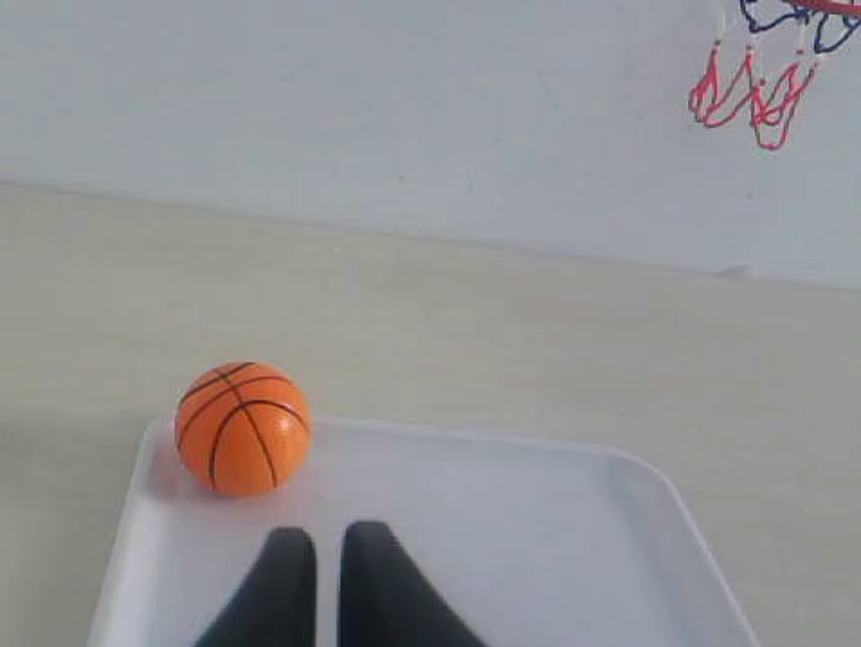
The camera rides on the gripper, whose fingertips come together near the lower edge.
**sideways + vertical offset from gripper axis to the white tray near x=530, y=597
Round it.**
It's 8 centimeters right and 14 centimeters down in the gripper's frame.

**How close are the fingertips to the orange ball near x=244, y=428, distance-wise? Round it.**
25 centimeters in a straight line.

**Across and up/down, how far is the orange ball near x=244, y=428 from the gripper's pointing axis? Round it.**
You'd move 4 centimeters left and 7 centimeters down.

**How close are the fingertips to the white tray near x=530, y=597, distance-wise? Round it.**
28 centimeters in a straight line.

